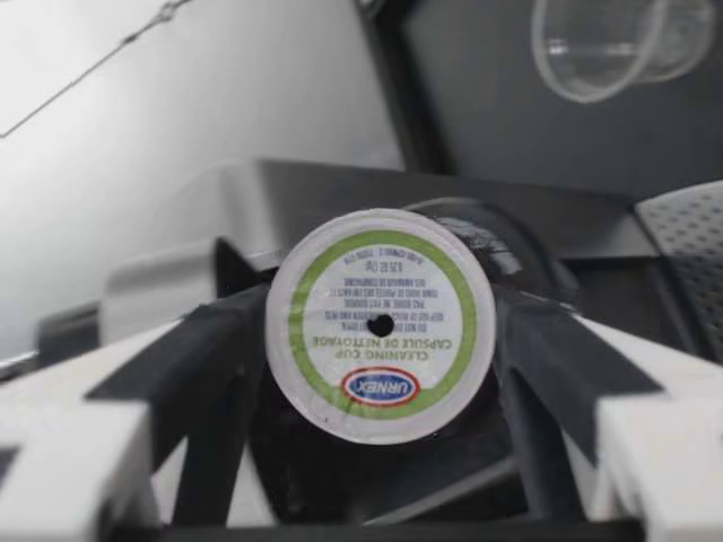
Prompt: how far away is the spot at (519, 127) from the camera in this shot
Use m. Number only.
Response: 0.554

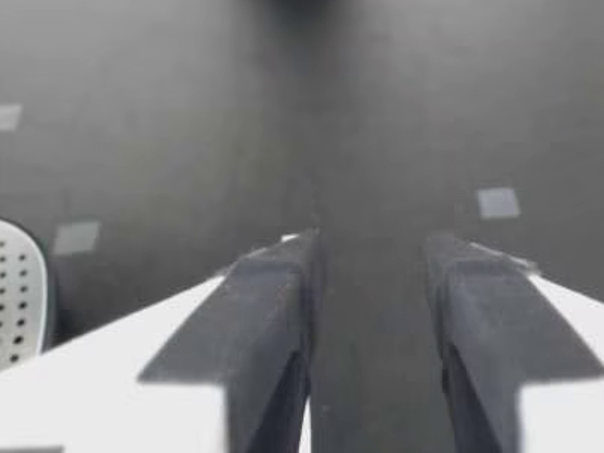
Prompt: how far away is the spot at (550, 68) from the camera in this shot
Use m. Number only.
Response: 0.525

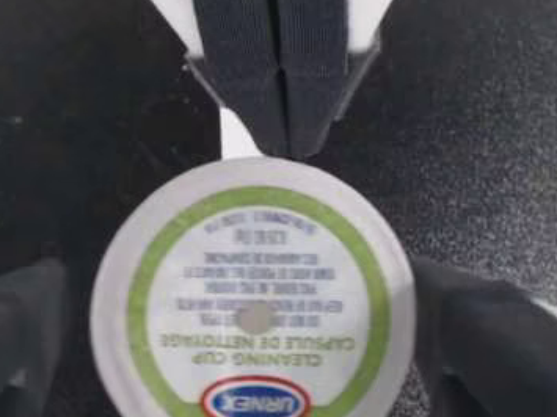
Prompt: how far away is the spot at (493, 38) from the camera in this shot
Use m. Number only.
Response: 0.200

